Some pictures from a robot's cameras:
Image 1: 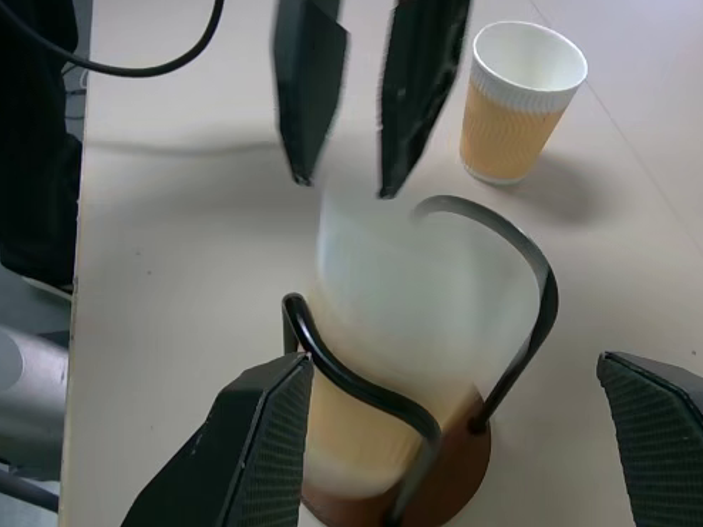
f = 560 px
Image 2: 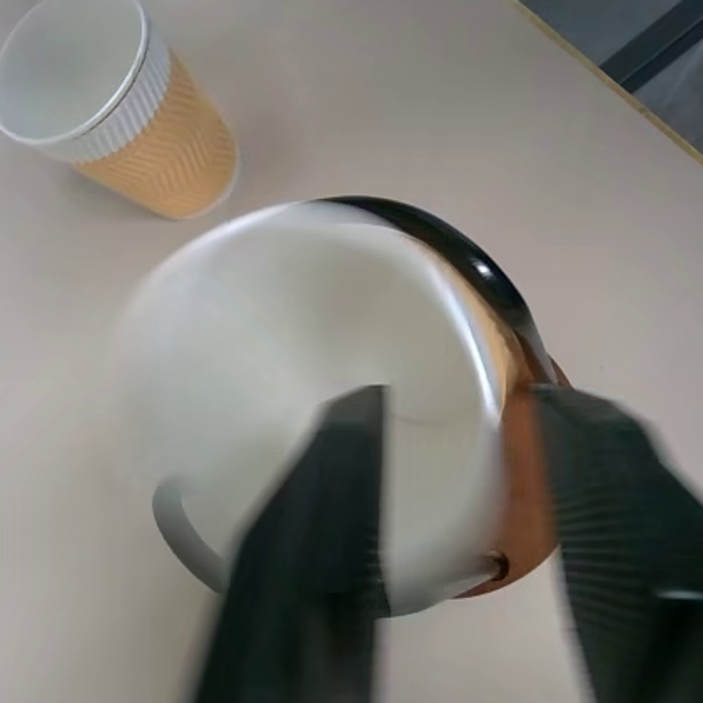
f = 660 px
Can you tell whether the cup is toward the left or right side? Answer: left
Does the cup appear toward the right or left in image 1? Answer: right
